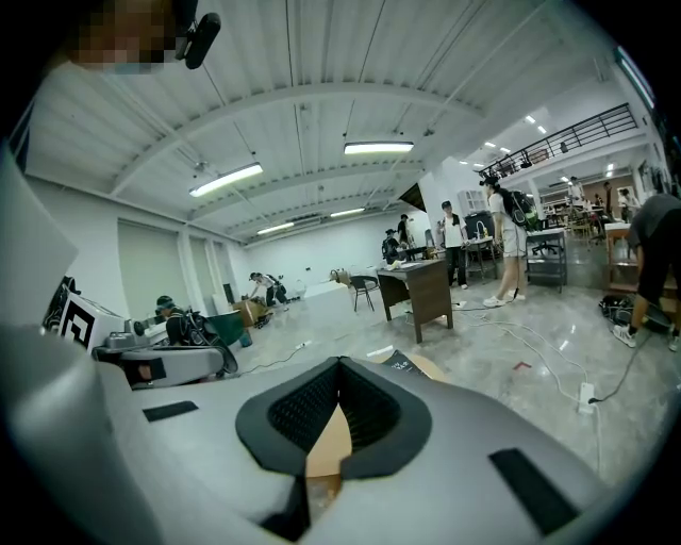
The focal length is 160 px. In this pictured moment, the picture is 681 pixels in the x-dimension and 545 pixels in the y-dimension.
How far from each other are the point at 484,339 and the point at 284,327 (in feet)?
10.218

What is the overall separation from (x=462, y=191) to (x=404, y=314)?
4.038m

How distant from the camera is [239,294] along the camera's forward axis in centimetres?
424.2

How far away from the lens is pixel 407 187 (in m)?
4.072

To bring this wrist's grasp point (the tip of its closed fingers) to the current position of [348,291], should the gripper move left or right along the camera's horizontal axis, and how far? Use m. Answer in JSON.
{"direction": "right", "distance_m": 0.123}

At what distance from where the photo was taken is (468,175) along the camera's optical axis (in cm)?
352.1

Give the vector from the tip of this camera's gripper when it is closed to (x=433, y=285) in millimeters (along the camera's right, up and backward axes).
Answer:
(880, -38, -1283)

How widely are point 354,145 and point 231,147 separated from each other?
170.1cm

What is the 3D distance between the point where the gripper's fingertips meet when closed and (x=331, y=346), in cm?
193.9

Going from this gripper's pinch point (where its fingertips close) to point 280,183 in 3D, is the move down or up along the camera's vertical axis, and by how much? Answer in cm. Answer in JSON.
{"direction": "up", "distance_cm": 187.5}

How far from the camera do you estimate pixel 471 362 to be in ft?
3.021

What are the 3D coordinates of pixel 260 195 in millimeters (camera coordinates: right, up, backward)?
(-1597, 1593, -2756)

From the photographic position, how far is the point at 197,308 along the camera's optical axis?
2554 millimetres

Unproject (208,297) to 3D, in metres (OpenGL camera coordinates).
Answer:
(-3.198, -0.512, -3.171)

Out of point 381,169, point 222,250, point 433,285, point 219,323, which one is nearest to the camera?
point 433,285

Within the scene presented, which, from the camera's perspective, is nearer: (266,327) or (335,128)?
(335,128)

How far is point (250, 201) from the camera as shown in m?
3.050

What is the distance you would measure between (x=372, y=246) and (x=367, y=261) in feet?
1.671

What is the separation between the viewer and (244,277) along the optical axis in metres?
4.662

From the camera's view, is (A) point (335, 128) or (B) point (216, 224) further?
(B) point (216, 224)

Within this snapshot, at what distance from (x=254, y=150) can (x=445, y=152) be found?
135.99 inches

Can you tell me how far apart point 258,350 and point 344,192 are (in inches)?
164.80

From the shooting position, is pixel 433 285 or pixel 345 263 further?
pixel 345 263

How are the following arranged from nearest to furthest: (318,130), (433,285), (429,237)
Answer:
(433,285)
(318,130)
(429,237)

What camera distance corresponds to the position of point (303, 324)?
2932 mm

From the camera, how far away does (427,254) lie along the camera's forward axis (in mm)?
3977

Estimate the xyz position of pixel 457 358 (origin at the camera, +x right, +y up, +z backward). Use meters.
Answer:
(0.927, -0.658, -1.034)
